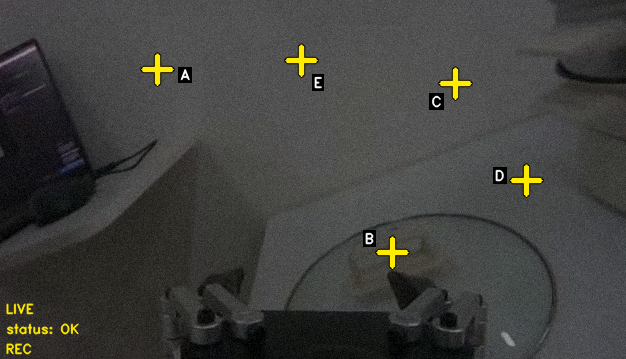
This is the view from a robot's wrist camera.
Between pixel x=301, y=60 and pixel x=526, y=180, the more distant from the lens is pixel x=301, y=60.
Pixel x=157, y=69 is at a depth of 618 millimetres.
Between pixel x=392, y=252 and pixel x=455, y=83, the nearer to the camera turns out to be pixel x=392, y=252.
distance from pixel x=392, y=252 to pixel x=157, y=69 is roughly 489 millimetres
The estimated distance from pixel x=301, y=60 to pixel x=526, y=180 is 382 millimetres.
